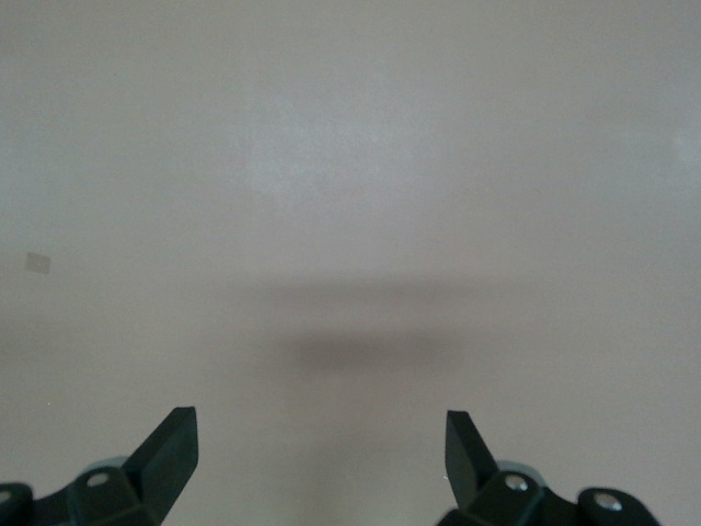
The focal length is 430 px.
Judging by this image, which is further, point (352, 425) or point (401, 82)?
point (352, 425)

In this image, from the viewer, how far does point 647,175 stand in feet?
1.794

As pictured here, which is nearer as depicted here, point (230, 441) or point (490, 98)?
point (490, 98)

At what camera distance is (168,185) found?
0.537 meters

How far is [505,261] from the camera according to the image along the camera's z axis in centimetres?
55.9

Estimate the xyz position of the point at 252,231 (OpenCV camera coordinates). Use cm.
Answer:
(-13.0, -4.2, 54.7)

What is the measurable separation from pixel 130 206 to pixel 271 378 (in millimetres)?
289

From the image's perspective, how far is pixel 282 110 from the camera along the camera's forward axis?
0.527 metres

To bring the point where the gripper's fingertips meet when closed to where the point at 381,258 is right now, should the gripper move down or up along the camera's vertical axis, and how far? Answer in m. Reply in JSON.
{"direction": "up", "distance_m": 0.068}

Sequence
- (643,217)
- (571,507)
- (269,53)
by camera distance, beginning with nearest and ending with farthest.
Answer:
(571,507)
(269,53)
(643,217)

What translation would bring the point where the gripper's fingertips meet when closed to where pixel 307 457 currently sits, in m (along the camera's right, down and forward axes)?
(-0.054, 0.210, 0.428)

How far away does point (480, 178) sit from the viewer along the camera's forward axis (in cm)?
54.4

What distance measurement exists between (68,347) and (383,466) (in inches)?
18.11

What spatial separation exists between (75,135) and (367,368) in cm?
47.9

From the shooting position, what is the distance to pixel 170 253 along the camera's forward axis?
0.549m

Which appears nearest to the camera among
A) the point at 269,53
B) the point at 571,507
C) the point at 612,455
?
the point at 571,507

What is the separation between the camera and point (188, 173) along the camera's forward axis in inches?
21.08

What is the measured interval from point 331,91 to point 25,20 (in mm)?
375

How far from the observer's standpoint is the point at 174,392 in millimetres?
575

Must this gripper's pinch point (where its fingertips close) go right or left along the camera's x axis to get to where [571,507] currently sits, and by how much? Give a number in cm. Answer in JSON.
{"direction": "right", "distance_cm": 6.3}

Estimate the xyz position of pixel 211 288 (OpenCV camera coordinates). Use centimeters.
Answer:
(-18.5, 3.2, 55.6)

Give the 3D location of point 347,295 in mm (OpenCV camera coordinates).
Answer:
(-7, 40, 561)

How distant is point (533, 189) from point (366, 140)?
8.88 inches

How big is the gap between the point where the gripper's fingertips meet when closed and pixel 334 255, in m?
0.396

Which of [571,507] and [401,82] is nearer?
[571,507]

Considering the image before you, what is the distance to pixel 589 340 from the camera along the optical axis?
575mm

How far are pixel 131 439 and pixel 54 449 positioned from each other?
0.356 ft
